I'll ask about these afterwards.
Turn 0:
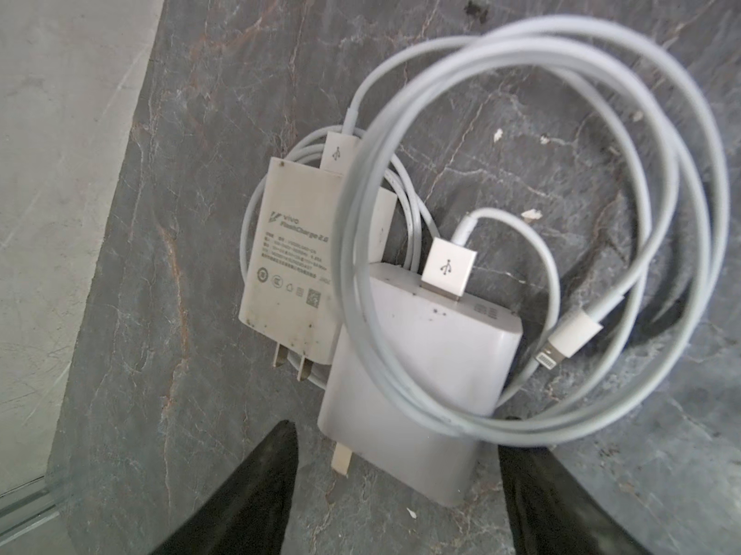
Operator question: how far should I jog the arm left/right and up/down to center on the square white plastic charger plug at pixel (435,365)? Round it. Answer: 1 cm right and 3 cm up in the end effector's frame.
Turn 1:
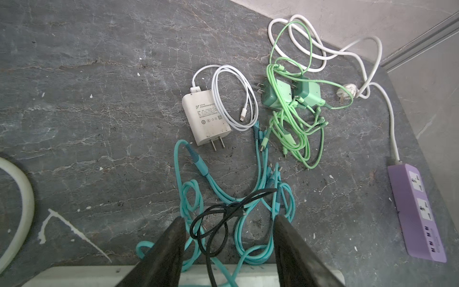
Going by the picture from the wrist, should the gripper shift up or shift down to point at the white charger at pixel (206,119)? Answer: I'd say up.
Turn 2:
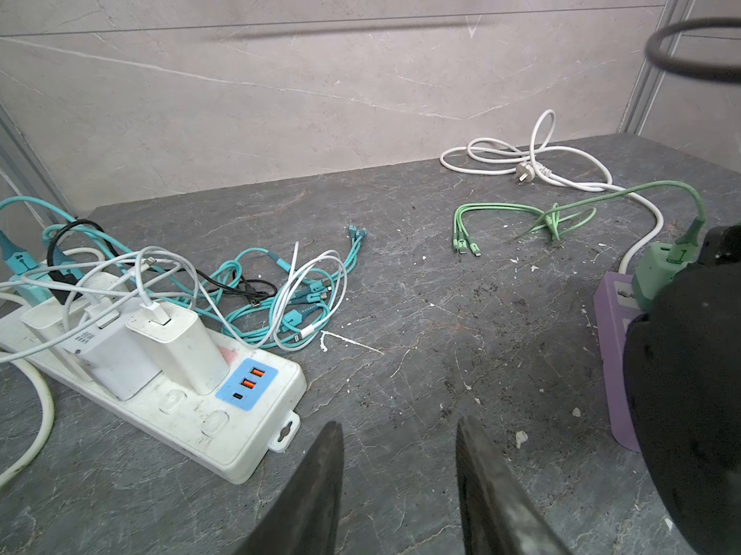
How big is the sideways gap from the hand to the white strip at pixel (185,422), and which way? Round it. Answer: I'd say 15 cm left.
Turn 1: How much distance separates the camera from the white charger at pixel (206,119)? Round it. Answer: I'd estimate 20 cm.
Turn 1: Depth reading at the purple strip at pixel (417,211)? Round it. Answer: It's roughly 30 cm from the lens.
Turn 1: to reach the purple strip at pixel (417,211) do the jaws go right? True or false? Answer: True.
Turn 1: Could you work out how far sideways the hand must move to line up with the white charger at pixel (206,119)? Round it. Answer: About 3 cm left, I think.
